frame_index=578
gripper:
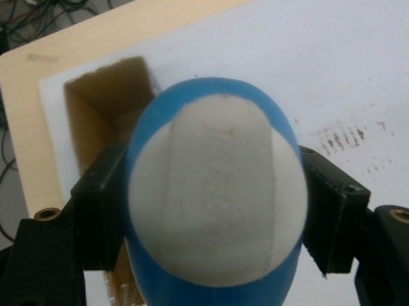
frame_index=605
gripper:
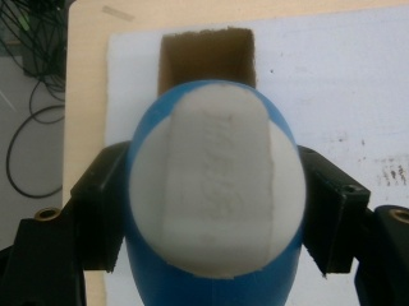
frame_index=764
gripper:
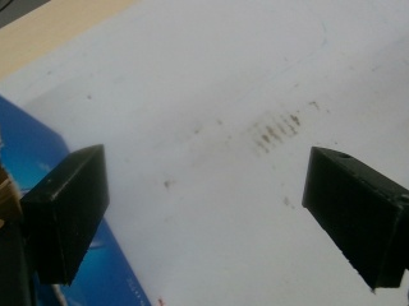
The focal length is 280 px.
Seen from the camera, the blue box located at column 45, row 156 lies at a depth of 24.3 cm.
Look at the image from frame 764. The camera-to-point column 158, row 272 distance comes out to 31.4 cm.
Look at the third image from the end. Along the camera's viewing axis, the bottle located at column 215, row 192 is 6.7 cm out.
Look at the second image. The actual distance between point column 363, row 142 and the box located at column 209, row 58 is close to 26.8 cm.
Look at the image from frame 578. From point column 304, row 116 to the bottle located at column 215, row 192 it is 40.8 cm.
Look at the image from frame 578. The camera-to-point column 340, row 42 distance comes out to 45.0 cm.
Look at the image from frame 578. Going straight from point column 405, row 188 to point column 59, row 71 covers 59.4 cm.
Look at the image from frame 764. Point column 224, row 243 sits 32.4 cm from the camera.
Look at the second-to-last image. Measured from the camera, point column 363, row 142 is 43.4 cm away.
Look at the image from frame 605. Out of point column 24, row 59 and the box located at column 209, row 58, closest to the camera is the box located at column 209, row 58.
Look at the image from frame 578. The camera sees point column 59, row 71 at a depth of 48.9 cm.
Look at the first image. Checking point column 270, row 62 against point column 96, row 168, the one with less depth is point column 96, row 168.
